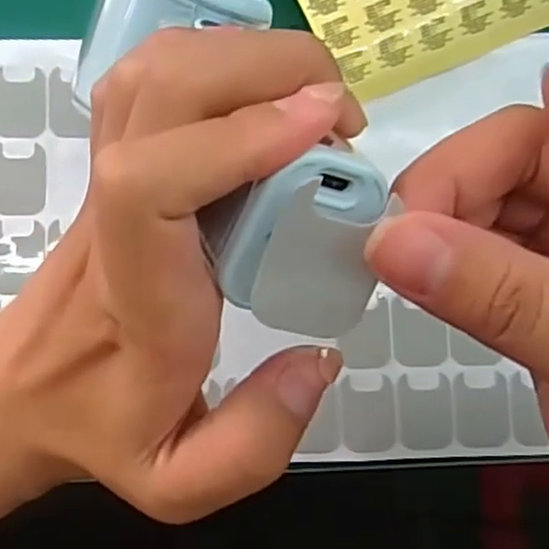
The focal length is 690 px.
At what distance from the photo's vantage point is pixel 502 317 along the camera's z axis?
0.137 metres

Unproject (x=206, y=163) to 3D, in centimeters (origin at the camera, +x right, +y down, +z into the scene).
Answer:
(-1.3, -2.1, 12.8)

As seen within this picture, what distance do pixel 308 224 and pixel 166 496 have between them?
7.3 centimetres

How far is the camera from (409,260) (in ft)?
0.453

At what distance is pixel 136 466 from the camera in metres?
0.164

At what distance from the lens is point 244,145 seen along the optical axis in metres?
0.130

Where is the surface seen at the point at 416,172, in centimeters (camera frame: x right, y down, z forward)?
(3.0, -2.2, 15.3)

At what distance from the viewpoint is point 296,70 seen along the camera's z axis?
143mm

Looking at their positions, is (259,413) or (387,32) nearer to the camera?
(259,413)

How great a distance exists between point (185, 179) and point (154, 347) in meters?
0.038

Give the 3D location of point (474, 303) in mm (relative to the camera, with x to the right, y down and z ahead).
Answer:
(37, 5, 138)

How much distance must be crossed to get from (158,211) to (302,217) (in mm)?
30

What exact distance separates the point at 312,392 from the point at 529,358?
0.045 m

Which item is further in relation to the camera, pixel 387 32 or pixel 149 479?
pixel 387 32

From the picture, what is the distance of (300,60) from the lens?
14.4cm

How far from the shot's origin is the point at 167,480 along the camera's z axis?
0.530 feet

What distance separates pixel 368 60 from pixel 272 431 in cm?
22.3

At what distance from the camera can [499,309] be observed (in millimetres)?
136

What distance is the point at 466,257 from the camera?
13.7 centimetres
